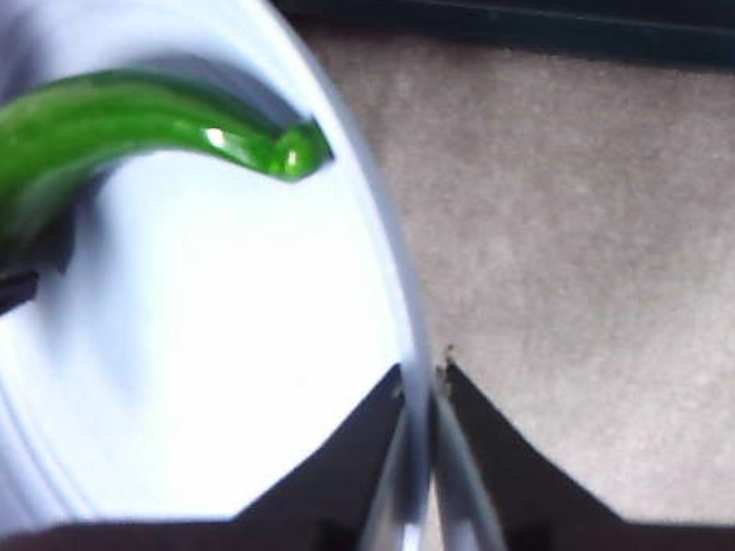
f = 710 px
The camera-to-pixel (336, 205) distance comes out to 14.6 centimetres.
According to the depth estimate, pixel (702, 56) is 19.4 centimetres from the camera.
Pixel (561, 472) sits 9.1 centimetres from the camera.
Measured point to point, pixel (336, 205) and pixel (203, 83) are 4.1 centimetres apart.
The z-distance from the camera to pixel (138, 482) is 20.5 centimetres.
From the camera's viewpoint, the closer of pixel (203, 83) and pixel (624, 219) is pixel (203, 83).
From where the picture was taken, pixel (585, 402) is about 22.7 centimetres away.
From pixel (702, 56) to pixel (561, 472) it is 15.2 centimetres.
